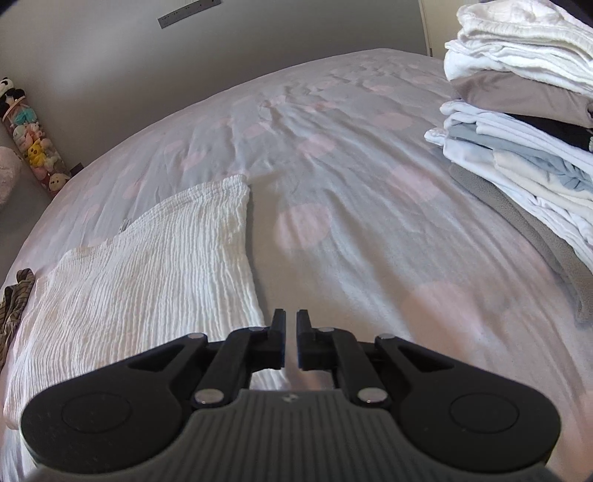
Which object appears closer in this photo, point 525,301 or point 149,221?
point 525,301

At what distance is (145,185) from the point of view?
54.0cm

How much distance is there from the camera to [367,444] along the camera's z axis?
41mm

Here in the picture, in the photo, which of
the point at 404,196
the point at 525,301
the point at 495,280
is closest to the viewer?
the point at 525,301

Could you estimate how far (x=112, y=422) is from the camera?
0.134 feet

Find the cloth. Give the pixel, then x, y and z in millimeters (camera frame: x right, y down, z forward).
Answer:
(148, 267), at (-186, 22, 331)

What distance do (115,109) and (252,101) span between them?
1485mm

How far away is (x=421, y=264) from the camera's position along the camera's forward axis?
0.233 m

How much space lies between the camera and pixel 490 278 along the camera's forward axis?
0.654 ft

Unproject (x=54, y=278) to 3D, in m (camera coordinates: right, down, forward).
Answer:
(-0.450, 0.053, 0.385)

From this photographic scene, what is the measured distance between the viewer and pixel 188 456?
0.122 feet

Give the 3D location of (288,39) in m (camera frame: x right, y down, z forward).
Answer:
(-0.021, -1.421, 1.485)

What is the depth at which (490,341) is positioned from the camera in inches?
6.53

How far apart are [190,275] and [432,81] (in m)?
0.694

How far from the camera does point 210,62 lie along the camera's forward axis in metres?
1.497

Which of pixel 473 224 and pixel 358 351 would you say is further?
pixel 473 224

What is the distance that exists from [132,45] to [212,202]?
183.0 centimetres

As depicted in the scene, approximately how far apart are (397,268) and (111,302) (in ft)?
1.068

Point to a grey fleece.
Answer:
(537, 230)
